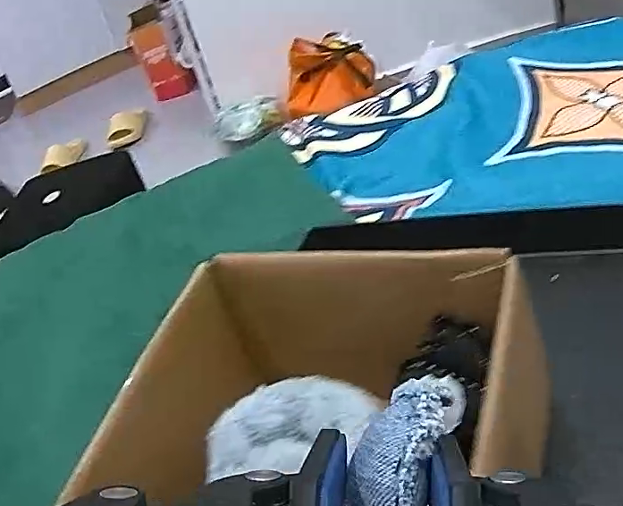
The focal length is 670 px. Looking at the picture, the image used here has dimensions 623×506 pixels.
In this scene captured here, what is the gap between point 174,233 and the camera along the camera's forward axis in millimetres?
559

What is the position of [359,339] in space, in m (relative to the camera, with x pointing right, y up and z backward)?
(0.023, -0.041, -0.319)

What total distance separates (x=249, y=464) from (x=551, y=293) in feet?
0.697

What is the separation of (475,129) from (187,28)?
1236 mm

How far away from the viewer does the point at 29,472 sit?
1.292 feet

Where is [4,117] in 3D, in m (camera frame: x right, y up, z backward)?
(-1.351, 0.594, -2.658)

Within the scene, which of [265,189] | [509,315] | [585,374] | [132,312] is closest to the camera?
[509,315]

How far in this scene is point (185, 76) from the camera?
2.058m

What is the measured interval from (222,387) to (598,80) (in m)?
0.436

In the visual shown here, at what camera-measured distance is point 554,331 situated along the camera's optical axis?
34.6 centimetres

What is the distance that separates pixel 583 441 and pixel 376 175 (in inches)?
11.69

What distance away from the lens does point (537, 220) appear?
384mm

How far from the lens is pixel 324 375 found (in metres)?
0.343

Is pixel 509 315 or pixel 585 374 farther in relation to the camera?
pixel 585 374

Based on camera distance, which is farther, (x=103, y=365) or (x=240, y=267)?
(x=103, y=365)

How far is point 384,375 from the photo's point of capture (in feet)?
1.075

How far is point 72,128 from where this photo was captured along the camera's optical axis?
2236 millimetres

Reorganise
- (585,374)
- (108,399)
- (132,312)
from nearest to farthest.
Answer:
1. (585,374)
2. (108,399)
3. (132,312)

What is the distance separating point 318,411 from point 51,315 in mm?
342

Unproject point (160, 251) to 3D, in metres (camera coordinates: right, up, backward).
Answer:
(-0.126, 0.002, -0.546)

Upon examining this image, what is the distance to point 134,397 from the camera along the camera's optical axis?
26.6 cm

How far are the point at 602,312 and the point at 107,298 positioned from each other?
36.9 cm

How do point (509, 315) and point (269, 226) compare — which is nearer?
point (509, 315)
